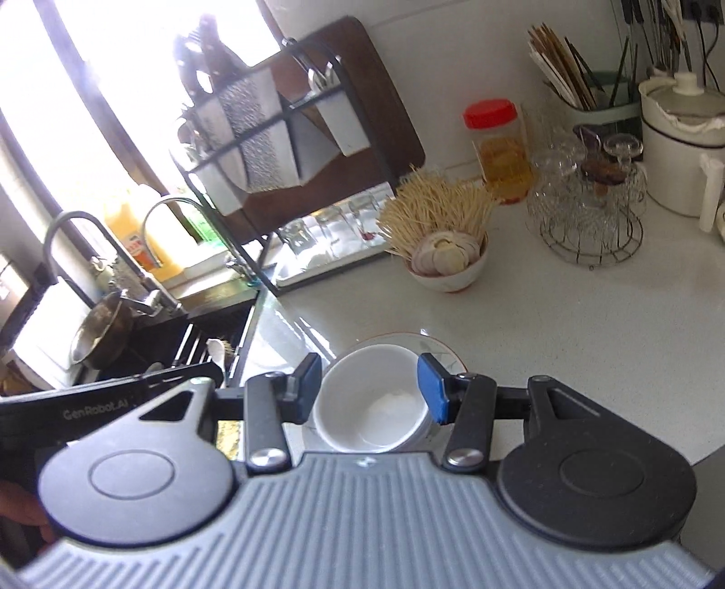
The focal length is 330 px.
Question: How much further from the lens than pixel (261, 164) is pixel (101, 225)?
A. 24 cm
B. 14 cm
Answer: B

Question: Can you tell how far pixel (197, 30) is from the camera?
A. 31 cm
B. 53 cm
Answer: A

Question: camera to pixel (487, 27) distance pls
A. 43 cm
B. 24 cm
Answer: A

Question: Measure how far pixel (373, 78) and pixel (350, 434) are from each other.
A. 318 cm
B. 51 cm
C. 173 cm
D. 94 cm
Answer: B

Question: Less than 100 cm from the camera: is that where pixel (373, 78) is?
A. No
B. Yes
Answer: B

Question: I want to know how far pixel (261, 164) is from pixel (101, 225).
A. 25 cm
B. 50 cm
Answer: B

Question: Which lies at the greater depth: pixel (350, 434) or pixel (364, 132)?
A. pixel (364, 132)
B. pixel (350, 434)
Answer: A

